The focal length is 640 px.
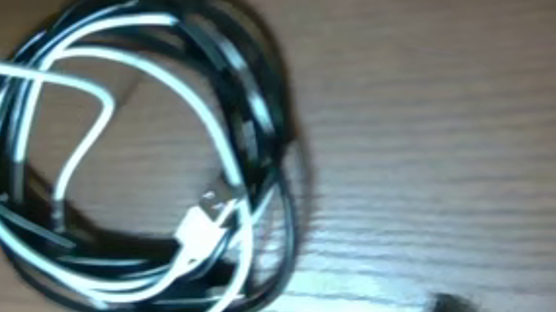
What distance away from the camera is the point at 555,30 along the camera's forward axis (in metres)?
0.199

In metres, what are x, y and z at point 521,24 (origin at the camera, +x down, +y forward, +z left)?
(-0.040, 0.201, -0.073)

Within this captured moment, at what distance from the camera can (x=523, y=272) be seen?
0.704 ft

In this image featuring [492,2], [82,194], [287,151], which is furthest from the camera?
[82,194]

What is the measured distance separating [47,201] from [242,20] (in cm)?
10.9

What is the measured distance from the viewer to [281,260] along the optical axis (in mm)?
230

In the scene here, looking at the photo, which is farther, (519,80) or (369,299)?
(369,299)

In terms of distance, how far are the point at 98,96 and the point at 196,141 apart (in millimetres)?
42

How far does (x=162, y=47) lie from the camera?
0.223 meters

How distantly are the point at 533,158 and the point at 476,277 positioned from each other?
1.69 inches

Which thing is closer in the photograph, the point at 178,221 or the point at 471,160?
the point at 471,160

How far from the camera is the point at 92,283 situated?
0.235 m

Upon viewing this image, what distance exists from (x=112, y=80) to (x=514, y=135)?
13.9cm

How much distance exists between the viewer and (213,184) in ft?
0.759

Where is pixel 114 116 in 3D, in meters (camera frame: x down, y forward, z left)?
(-0.015, 0.235, 0.063)

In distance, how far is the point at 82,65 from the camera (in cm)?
23.4

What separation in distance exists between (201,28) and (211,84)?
0.020 meters

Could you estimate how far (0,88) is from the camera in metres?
0.232

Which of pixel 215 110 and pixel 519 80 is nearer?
pixel 519 80

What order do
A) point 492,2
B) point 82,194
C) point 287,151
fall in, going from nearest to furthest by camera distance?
point 492,2, point 287,151, point 82,194

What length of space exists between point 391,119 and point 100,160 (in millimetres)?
109

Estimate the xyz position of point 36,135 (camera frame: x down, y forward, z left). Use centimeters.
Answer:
(-0.8, 24.4, 9.7)

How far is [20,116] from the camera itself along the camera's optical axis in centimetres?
23.6
